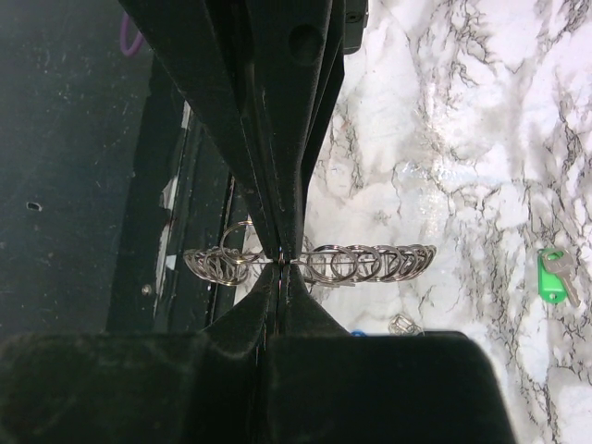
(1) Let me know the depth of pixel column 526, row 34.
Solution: About 356mm.
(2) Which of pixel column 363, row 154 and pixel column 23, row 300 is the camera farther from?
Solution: Pixel column 23, row 300.
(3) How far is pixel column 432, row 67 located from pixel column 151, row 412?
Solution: About 414mm.
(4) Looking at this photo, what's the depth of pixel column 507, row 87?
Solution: About 355mm.
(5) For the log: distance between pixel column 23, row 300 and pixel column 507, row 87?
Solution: About 601mm.
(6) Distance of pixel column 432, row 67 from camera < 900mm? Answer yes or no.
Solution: Yes.
